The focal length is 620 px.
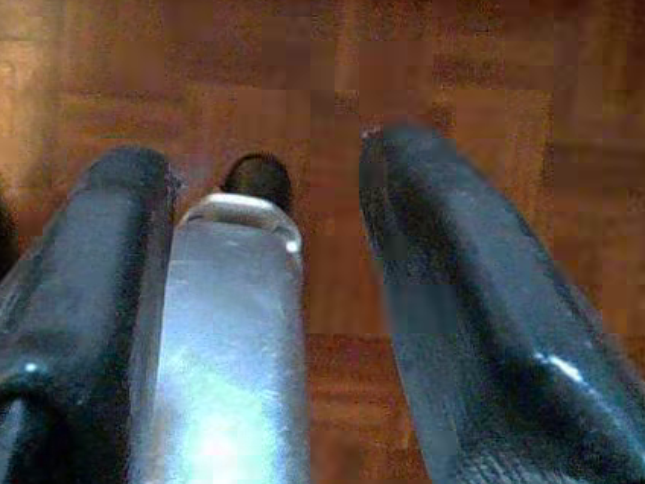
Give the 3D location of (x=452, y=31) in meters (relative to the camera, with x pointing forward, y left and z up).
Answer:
(0.649, -0.135, 0.222)

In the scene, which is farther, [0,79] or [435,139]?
[0,79]

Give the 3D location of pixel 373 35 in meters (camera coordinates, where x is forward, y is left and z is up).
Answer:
(0.639, -0.052, 0.217)

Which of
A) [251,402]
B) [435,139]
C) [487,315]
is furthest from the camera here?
[251,402]

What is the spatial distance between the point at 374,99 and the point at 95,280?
2.030ft

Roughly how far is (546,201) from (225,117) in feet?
1.206

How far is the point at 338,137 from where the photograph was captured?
0.658 m

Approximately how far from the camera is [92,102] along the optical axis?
62.1 cm

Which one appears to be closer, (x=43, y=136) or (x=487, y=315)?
(x=487, y=315)

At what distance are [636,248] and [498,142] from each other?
8.07 inches

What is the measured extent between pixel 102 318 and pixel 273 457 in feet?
0.265

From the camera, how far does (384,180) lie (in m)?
0.088

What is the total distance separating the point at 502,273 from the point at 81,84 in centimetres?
64.0

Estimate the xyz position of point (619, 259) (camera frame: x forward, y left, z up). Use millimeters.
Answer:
(730, -333, -19)

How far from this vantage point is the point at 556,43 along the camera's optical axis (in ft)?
2.184

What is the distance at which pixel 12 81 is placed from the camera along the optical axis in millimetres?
610

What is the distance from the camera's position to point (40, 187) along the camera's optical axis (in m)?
0.636

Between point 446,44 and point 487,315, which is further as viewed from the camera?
point 446,44

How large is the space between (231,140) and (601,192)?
41.5cm

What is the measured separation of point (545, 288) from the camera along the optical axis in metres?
0.063

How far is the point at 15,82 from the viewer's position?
611 millimetres

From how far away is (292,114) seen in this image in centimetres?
64.6

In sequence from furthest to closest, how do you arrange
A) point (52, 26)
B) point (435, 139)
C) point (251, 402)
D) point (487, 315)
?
point (52, 26)
point (251, 402)
point (435, 139)
point (487, 315)
